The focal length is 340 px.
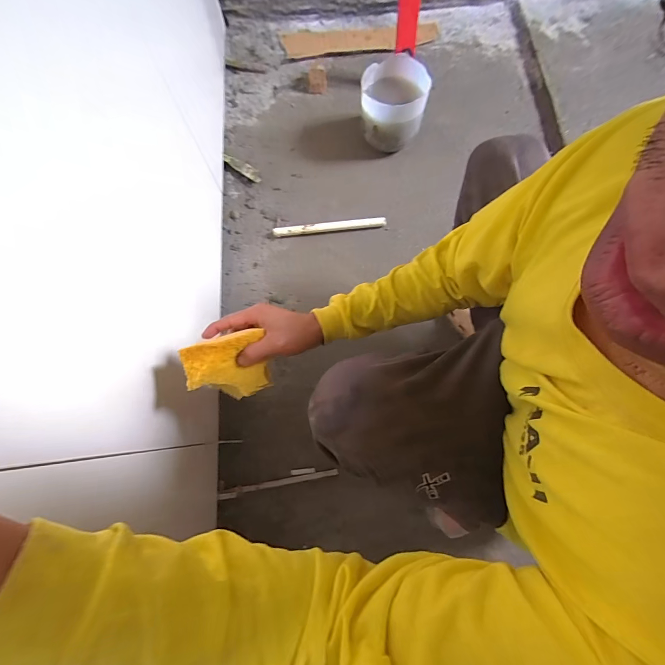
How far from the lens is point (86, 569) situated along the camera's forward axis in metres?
0.16

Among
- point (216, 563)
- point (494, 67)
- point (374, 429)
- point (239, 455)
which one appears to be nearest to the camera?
point (216, 563)

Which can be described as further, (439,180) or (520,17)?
(520,17)

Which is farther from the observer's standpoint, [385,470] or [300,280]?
[300,280]

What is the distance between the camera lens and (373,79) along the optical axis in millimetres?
809

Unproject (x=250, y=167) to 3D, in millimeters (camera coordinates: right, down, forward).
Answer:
(-211, -423, 868)

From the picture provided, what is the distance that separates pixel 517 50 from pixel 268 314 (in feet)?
3.83

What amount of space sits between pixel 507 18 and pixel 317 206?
0.86 meters

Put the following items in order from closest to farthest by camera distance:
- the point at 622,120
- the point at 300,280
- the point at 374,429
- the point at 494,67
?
the point at 622,120 < the point at 374,429 < the point at 300,280 < the point at 494,67

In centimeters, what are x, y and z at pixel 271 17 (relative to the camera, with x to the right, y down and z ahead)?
(-17.5, -90.6, 97.3)

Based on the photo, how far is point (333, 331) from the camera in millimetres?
460

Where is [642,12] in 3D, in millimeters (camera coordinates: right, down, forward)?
(923, -956, 1011)

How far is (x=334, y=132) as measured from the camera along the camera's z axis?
909 mm

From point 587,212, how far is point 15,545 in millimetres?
382

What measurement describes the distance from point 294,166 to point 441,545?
0.93 m

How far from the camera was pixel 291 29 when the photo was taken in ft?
3.28

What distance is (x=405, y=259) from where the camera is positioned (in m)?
0.83

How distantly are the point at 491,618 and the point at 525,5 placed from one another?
148.1cm

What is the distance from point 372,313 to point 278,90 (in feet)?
2.74

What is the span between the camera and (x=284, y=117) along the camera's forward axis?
3.006 ft

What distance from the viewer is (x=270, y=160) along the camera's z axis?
88.2 centimetres

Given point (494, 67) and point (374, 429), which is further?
point (494, 67)

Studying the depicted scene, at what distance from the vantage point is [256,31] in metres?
0.99
